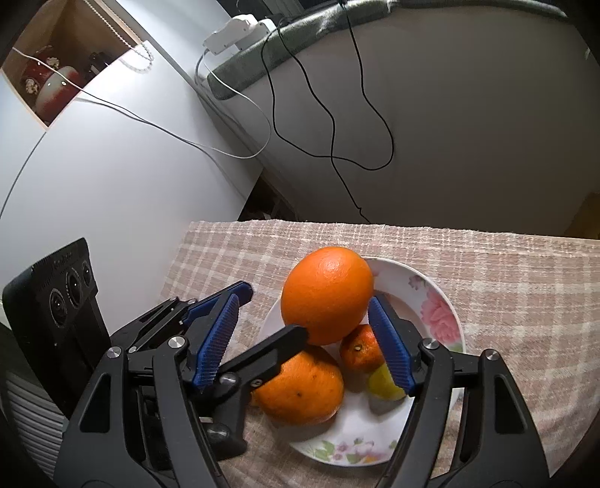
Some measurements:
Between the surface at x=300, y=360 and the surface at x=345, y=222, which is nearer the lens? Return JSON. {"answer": "surface at x=300, y=360"}
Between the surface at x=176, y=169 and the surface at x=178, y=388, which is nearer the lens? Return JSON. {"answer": "surface at x=178, y=388"}
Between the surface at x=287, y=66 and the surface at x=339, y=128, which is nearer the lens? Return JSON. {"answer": "surface at x=287, y=66"}
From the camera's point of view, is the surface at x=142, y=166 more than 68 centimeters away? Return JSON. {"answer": false}
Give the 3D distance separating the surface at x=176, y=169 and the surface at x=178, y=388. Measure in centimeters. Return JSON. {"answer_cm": 49.7}
